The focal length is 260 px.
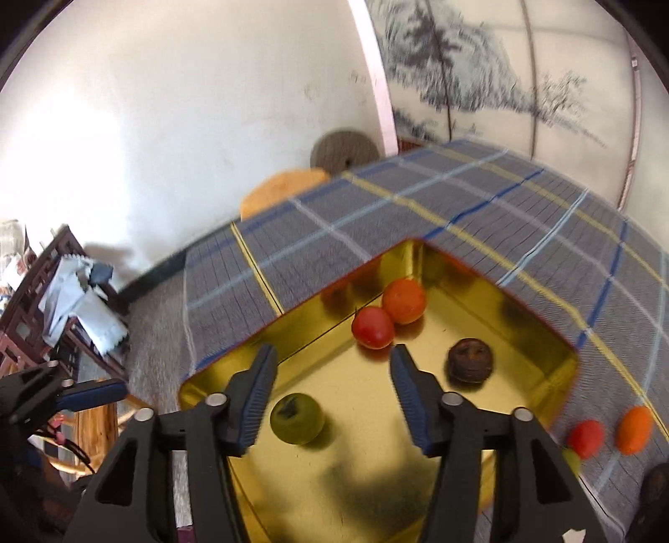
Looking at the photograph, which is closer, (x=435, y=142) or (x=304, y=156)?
(x=435, y=142)

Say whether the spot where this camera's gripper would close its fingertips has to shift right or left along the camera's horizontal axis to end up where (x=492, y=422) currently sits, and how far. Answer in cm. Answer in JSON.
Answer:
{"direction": "right", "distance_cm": 5.0}

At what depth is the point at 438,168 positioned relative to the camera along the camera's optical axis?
39.9 centimetres

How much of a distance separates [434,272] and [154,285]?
187.8 cm

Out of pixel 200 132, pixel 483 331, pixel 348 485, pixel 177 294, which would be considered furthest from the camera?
pixel 177 294

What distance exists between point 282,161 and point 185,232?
30.47 inches

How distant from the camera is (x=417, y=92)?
3.551 ft

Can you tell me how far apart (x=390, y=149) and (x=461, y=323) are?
174.5cm

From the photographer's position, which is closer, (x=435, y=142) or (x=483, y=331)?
(x=483, y=331)

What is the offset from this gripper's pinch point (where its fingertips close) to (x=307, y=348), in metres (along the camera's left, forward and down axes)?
(0.023, 0.088, 0.018)

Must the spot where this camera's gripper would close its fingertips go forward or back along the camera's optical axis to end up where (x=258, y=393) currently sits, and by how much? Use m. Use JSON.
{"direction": "back", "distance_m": 0.045}

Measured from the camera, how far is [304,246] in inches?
12.53

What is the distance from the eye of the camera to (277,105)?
3.975ft

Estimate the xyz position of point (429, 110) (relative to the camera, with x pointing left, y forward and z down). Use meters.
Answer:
(-0.532, 1.110, -0.955)

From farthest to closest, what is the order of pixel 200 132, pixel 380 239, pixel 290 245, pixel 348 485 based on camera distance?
1. pixel 200 132
2. pixel 290 245
3. pixel 380 239
4. pixel 348 485

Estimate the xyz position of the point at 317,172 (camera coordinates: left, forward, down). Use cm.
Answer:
(5.8, 90.7, -42.1)

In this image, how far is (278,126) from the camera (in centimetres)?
129.4

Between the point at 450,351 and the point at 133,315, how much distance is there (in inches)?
75.03

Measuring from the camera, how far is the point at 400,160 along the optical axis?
0.45 meters

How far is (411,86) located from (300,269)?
144.6cm

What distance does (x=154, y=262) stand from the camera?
1.46m

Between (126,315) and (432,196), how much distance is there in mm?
1961

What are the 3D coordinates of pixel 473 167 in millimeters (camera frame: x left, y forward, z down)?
(-256, 384, -214)

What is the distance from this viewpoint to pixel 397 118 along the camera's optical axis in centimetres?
138.3

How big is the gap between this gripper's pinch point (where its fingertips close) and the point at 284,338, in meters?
0.08

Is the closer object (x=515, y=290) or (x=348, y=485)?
(x=348, y=485)

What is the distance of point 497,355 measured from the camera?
0.17m
